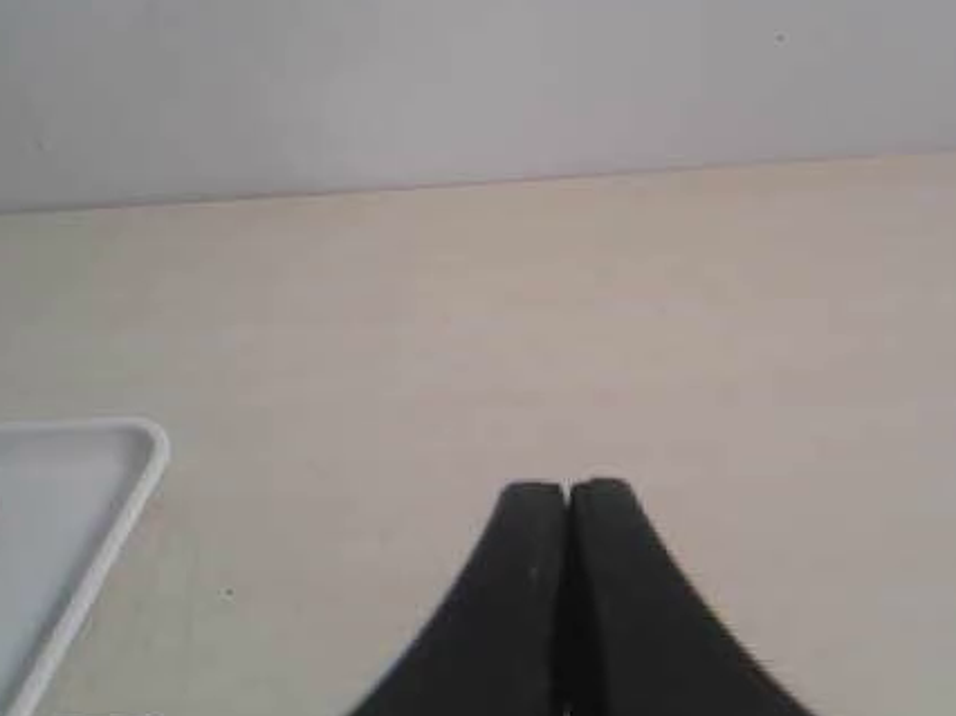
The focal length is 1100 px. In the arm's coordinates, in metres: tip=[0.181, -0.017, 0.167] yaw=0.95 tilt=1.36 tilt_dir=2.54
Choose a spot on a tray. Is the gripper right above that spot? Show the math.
Tray: pixel (120, 501)
Where the gripper would land: below the image
Gap right in the image: about -0.192 m
Gap up in the image: about 0.241 m
Image right, in the arm's axes = (cos(yaw), sin(yaw)) = (cos(0.95), sin(0.95)) = (0.582, 0.813)
Image up, in the arm's axes = (-sin(yaw), cos(yaw)) = (-0.813, 0.582)
Move = gap right * image right + gap up * image up = -0.192 * (0.582, 0.813) + 0.241 * (-0.813, 0.582) = (-0.308, -0.016) m
Goal = tip + move = (0.181, -0.017) + (-0.308, -0.016) = (-0.127, -0.033) m
Length of the move = sqrt((-0.308)^2 + (-0.016)^2) = 0.308 m
Lined up (within 0.02 m)? 0.308 >= 0.02, so no
